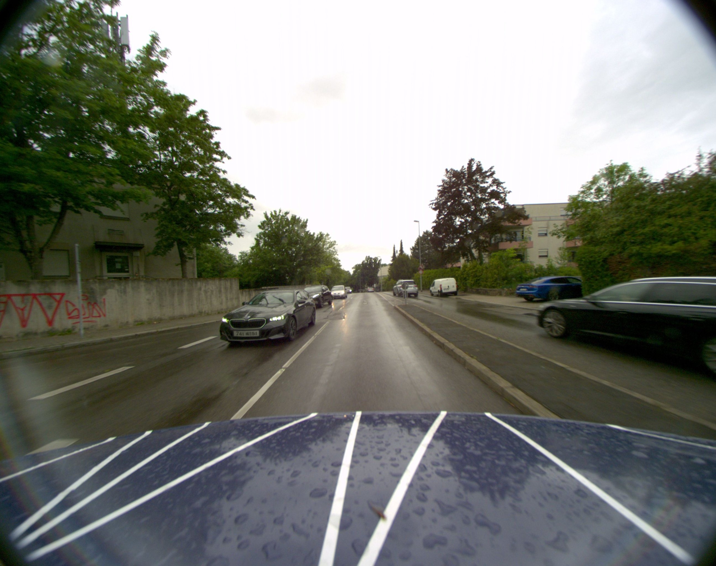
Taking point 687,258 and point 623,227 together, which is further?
point 623,227

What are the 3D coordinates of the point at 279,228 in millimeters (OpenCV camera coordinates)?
(-11618, -8301, 36465)

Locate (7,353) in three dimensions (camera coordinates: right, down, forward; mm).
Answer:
(-10136, 1945, 7245)

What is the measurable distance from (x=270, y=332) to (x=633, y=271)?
1349 centimetres

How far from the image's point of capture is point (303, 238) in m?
35.3

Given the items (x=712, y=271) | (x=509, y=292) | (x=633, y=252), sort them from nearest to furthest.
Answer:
1. (x=712, y=271)
2. (x=633, y=252)
3. (x=509, y=292)

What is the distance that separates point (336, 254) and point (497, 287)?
159ft

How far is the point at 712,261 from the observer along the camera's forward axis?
7.87 meters

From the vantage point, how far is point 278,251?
37.3 meters

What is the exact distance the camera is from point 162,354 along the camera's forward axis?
22.4 ft

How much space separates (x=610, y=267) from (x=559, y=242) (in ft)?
87.8

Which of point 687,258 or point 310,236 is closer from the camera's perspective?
point 687,258

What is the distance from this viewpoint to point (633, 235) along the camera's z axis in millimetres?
9625

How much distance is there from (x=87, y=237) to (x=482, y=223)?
33.6 meters

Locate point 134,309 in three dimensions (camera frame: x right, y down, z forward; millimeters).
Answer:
(-9827, 1050, 10966)

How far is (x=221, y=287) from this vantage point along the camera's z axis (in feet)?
51.0

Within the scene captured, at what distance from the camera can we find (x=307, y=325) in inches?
363

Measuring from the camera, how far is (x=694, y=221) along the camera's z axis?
327 inches

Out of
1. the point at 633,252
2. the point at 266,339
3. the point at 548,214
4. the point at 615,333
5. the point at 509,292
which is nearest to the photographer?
the point at 615,333

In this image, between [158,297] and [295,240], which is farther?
[295,240]

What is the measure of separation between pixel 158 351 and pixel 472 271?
78.2 feet

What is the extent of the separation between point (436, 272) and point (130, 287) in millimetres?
31539

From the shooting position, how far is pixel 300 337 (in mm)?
8418
